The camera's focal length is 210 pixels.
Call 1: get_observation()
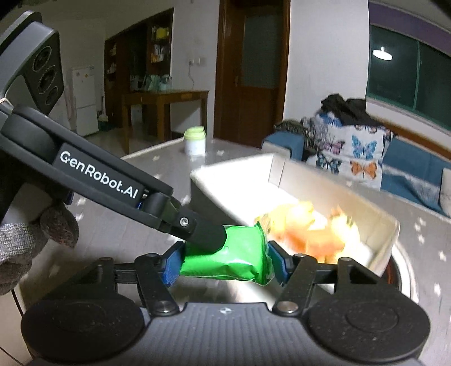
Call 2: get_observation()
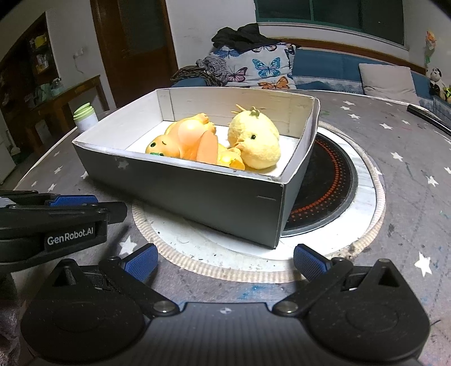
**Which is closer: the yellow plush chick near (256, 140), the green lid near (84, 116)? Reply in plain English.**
Between the yellow plush chick near (256, 140) and the green lid near (84, 116), the one that comes first in depth is the yellow plush chick.

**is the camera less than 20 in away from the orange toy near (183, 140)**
yes

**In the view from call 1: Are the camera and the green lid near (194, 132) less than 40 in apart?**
yes

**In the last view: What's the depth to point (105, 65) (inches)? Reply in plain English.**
Point (105, 65) lies at roughly 66.5 in from the camera.

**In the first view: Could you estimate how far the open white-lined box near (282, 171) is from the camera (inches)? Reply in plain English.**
The camera depth at the open white-lined box near (282, 171) is 15.9 in.

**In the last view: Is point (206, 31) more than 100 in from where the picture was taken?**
no

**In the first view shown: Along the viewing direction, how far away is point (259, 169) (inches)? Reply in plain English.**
As far as I can tell, point (259, 169) is 16.2 in from the camera.

